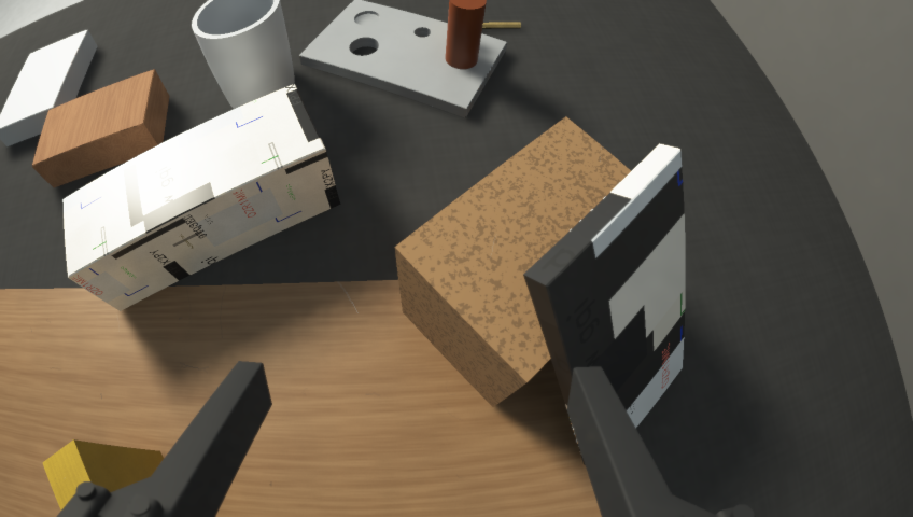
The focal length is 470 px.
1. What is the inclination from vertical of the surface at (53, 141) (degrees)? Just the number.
90
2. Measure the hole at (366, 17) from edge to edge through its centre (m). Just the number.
0.023
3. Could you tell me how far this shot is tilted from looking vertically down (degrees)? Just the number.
25
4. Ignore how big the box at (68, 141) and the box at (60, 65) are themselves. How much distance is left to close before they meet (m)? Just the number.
0.013
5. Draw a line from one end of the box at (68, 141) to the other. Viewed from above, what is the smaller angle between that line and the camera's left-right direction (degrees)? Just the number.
15
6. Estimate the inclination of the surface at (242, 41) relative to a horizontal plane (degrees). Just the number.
90
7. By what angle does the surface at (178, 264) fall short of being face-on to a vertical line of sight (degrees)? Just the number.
90
